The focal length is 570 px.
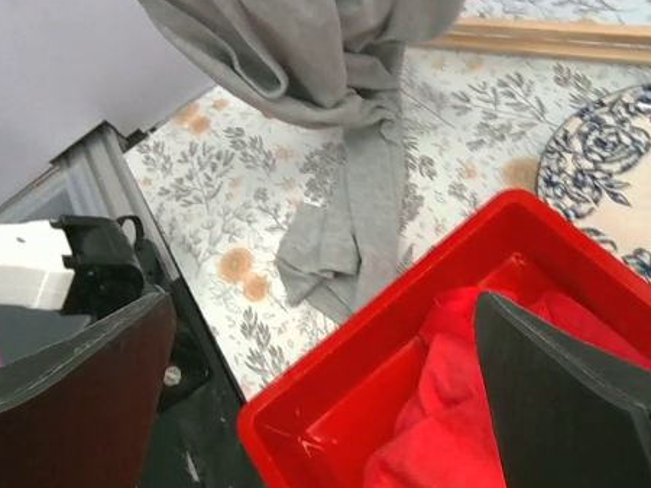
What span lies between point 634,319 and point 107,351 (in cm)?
39.8

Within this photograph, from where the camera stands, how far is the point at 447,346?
1.407 feet

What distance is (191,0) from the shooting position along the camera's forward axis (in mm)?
368

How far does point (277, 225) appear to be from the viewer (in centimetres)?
60.9

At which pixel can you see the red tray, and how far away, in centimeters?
(342, 422), 48.4 centimeters

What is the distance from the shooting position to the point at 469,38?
2.008 ft

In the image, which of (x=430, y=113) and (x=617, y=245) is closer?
(x=617, y=245)

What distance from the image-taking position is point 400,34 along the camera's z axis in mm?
475

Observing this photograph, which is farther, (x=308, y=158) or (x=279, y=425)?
(x=308, y=158)

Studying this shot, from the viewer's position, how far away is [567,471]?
0.091 metres

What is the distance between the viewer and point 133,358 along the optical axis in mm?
118

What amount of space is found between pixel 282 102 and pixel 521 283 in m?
0.252

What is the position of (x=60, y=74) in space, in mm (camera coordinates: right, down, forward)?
(-332, -212, 703)

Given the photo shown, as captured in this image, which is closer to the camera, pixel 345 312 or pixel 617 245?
pixel 617 245

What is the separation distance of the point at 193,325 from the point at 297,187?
183 mm

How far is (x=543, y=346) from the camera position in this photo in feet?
0.335

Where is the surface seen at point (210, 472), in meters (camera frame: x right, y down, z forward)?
(-0.102, 0.203, 0.507)

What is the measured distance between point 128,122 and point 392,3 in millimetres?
488
